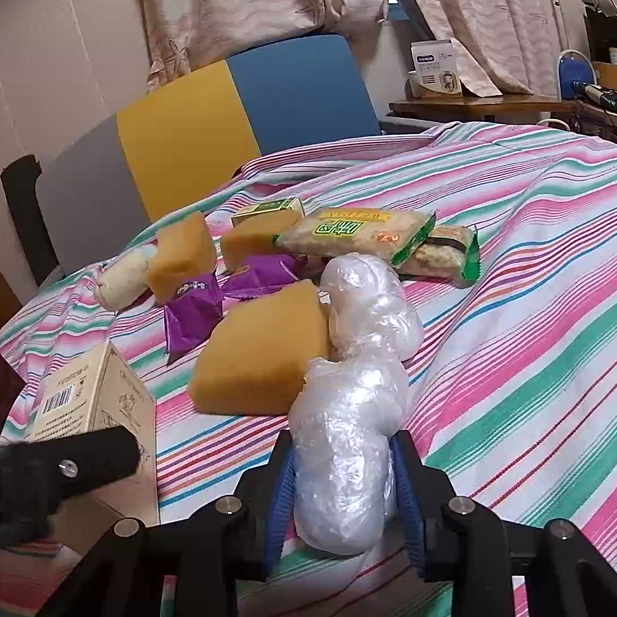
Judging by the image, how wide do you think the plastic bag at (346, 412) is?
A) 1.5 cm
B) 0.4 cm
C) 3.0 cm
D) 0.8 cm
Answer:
C) 3.0 cm
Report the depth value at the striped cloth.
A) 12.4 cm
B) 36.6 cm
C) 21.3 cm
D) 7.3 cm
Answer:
A) 12.4 cm
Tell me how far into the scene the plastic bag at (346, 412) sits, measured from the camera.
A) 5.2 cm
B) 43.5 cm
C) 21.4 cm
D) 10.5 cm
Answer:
D) 10.5 cm
